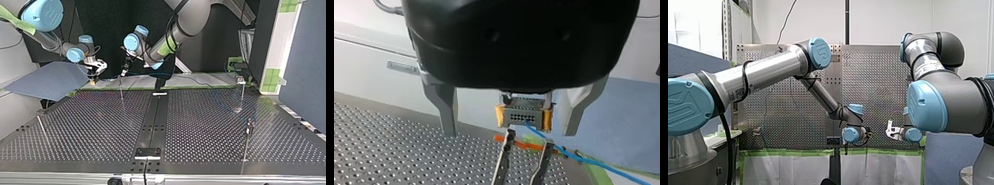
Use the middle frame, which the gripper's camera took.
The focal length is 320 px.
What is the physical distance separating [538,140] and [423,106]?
61.8 cm

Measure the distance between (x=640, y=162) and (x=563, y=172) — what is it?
25.4cm

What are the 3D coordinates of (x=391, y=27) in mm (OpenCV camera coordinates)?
(-432, -264, 1313)

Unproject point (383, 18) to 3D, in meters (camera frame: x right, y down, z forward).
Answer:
(-0.459, -0.300, 1.305)

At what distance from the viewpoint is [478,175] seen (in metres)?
0.476

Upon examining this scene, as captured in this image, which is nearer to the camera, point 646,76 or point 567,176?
point 567,176

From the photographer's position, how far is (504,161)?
0.646 feet

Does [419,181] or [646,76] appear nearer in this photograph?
[419,181]

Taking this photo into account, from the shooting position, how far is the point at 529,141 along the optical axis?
65.1 cm

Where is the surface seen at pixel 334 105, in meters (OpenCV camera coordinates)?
(-0.307, 0.025, 0.595)

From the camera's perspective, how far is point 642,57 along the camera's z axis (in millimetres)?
1289

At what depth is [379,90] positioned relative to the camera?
1.152 meters

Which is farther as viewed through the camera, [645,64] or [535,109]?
[645,64]

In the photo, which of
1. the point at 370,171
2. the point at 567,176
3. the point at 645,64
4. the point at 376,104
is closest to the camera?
the point at 370,171

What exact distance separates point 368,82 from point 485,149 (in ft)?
2.405

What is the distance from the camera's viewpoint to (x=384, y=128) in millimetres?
555

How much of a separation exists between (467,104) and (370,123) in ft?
2.005

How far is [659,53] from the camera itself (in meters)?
1.283

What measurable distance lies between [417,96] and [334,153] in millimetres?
728

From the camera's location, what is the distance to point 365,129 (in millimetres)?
528

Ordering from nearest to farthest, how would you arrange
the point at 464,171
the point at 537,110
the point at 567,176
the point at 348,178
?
the point at 537,110 → the point at 348,178 → the point at 464,171 → the point at 567,176

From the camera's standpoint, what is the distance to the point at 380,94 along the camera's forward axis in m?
1.157

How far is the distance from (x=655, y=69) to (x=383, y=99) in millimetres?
1053
